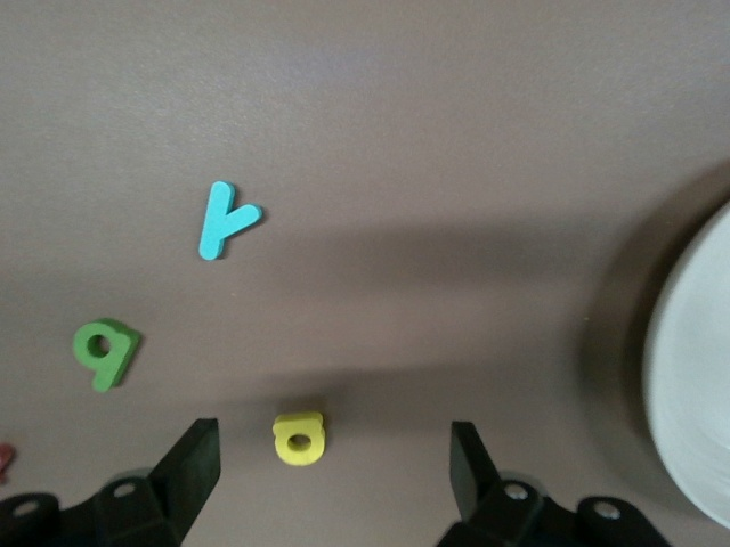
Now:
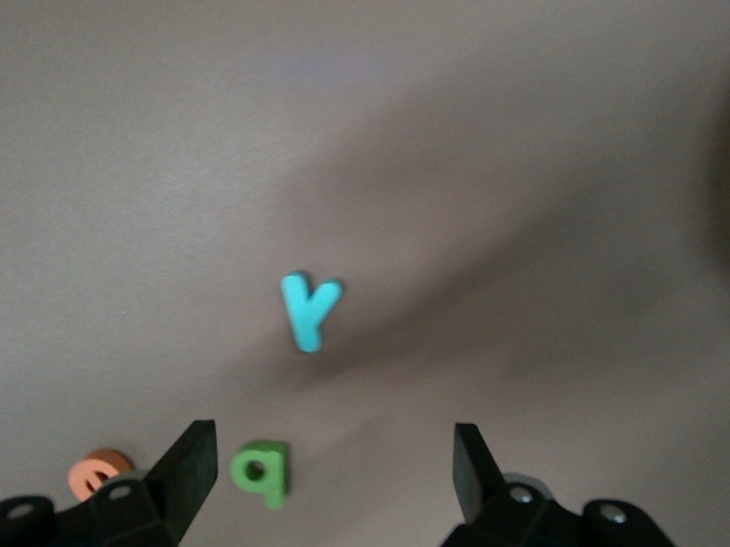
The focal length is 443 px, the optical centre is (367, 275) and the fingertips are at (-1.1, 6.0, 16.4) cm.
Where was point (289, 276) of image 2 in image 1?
[222, 182]
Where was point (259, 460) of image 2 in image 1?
[108, 338]
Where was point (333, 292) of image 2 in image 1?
[253, 216]
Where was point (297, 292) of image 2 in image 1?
[222, 201]
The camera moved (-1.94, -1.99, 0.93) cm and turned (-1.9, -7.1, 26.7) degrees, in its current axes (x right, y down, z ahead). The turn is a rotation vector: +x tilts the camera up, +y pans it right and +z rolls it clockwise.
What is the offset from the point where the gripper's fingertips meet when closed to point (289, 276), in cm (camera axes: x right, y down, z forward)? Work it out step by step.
Match in image 1: (222, 182)
Lens distortion: small
Corrected for the turn = (222, 182) rotated by (1.9, 7.1, -26.7) degrees = (250, 231)
Shift in y = 231 - 276 = -45 px
Pixels from centre = 231 - 275 = -44 px
Depth = (focal length · move down - pixels from centre · move ahead) / shift = (443 · (-1.99) - (-44) · 0.93) / (-45) = (-881.57 - (-40.92)) / (-45) = -840.65 / (-45) = 18.7 cm
Right of the camera = (x - centre x) · depth / focal length = (289 - 367) · 18.7 / 443 = -3.3 cm
Down from the camera = (y - centre y) · depth / focal length = (276 - 275) · 18.7 / 443 = 0.0 cm
From the fingertips = (right, down, depth) - fingertips = (-3.3, 0.0, 18.7) - (-1.1, 6.0, 16.4) = (-2.2, -6.0, 2.3) cm
Would the fingertips close on that exact spot? no
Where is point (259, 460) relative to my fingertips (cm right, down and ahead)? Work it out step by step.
Match in image 1: (108, 338)
Lens distortion: small
Corrected for the turn = (108, 338) rotated by (1.9, 7.1, -26.7) degrees = (225, 411)
Shift in y = 411 - 460 = -49 px
Pixels from centre = 411 - 275 = 136 px
Depth = (focal length · move down - pixels from centre · move ahead) / shift = (443 · (-1.99) - 136 · 0.93) / (-49) = (-881.57 - 126.48) / (-49) = -1008.05 / (-49) = 20.6 cm
Right of the camera = (x - centre x) · depth / focal length = (259 - 367) · 20.6 / 443 = -5.0 cm
Down from the camera = (y - centre y) · depth / focal length = (460 - 275) · 20.6 / 443 = 8.6 cm
From the fingertips = (right, down, depth) - fingertips = (-5.0, 8.6, 20.6) - (-1.1, 6.0, 16.4) = (-3.9, 2.6, 4.2) cm
Would the fingertips close on that exact spot? no
